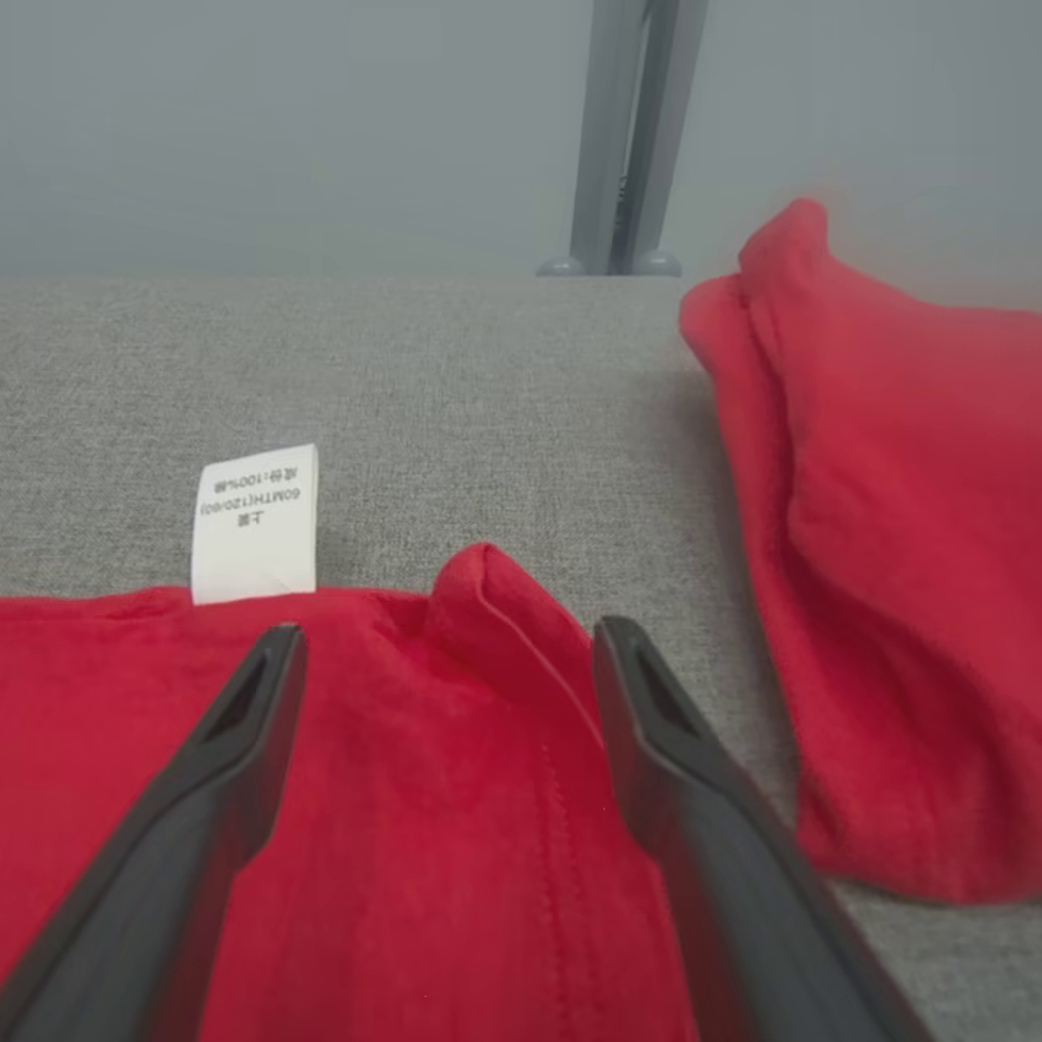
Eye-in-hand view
Q: Grasp planning: width of the white label at pixel (253, 526)?
a: 0.012 m
b: 0.025 m
A: b
Q: Next, the distance between the white label at pixel (253, 526) and the grey metal post at pixel (628, 129).
a: 1.028 m
b: 0.502 m
c: 0.718 m
d: 1.472 m
A: b
